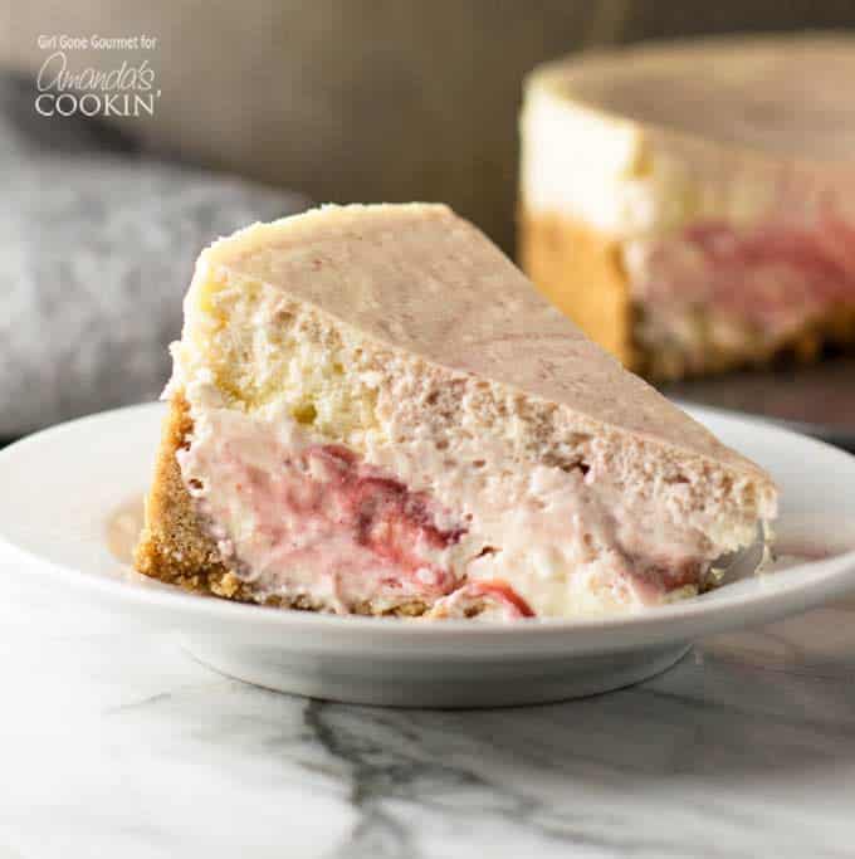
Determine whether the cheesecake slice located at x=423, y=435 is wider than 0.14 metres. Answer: no
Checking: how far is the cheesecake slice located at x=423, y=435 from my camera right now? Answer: 0.435 metres
